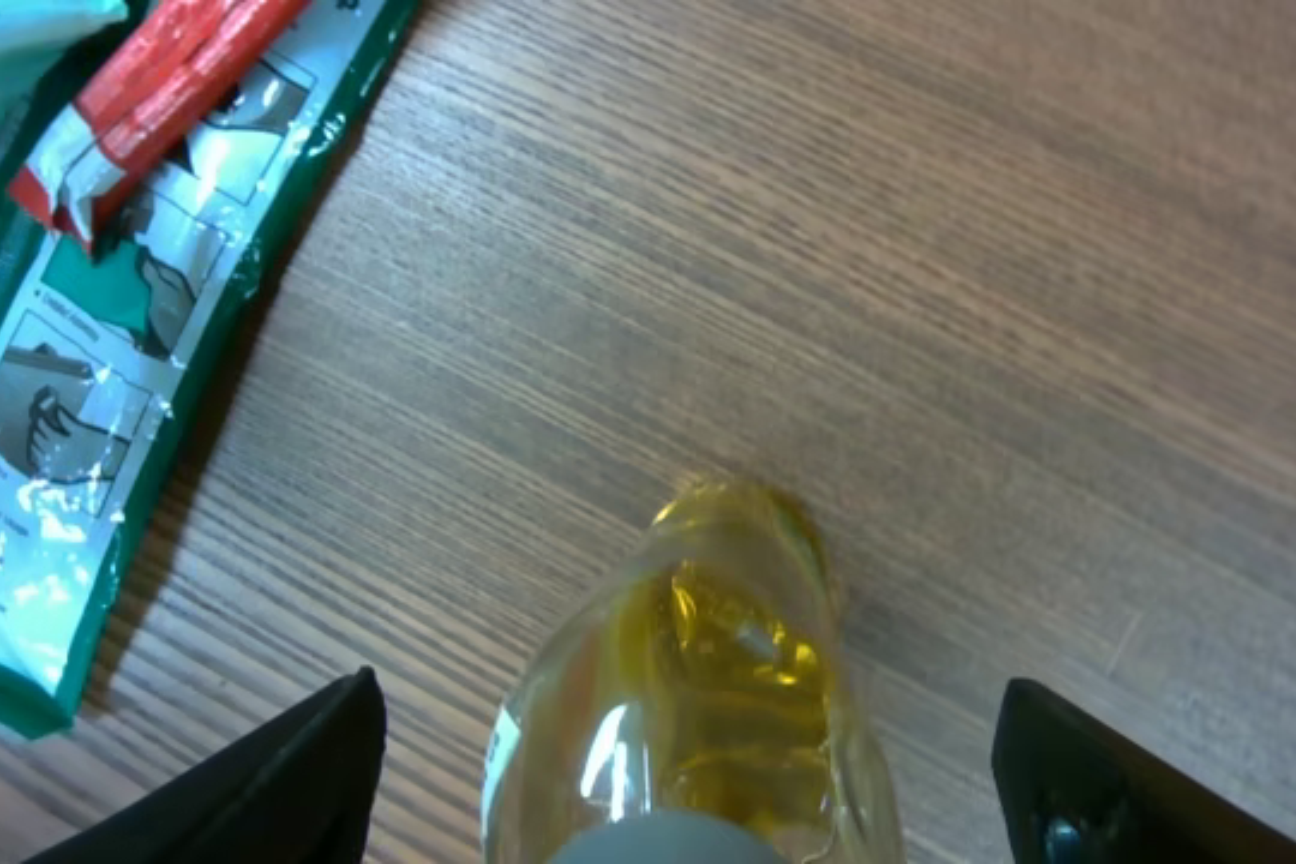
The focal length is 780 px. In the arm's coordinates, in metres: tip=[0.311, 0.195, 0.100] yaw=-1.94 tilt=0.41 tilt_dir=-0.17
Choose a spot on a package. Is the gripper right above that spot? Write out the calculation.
Package: at (198, 44)
Spot straight below the gripper: (725, 552)
Error right in the image ≈ -0.132 m
Error up in the image ≈ 0.128 m
Image right, in the arm's axes = (cos(yaw), sin(yaw)) = (cos(-1.94), sin(-1.94)) = (-0.361, -0.933)
Image up, in the arm's axes = (-sin(yaw), cos(yaw)) = (0.933, -0.361)
Move = error right × image right + error up × image up = -0.132 × (-0.361, -0.933) + 0.128 × (0.933, -0.361) = (0.167, 0.077) m
Goal = tip + move = (0.311, 0.195) + (0.167, 0.077) = (0.478, 0.272) m
Length of the move = √(0.167² + 0.077²) = 0.184 m
Lined up (within 0.02 m)? 0.184 ≥ 0.02, so no
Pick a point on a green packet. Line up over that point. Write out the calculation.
Green packet: at (75, 339)
Spot straight below the gripper: (725, 552)
Error right in the image ≈ -0.178 m
Error up in the image ≈ 0.055 m
Image right, in the arm's axes = (cos(yaw), sin(yaw)) = (cos(-1.94), sin(-1.94)) = (-0.361, -0.933)
Image up, in the arm's axes = (-sin(yaw), cos(yaw)) = (0.933, -0.361)
Move = error right × image right + error up × image up = -0.178 × (-0.361, -0.933) + 0.055 × (0.933, -0.361) = (0.116, 0.146) m
Goal = tip + move = (0.311, 0.195) + (0.116, 0.146) = (0.427, 0.341) m
Length of the move = √(0.116² + 0.146²) = 0.186 m
Lined up already (within 0.02 m)? 0.186 ≥ 0.02, so no
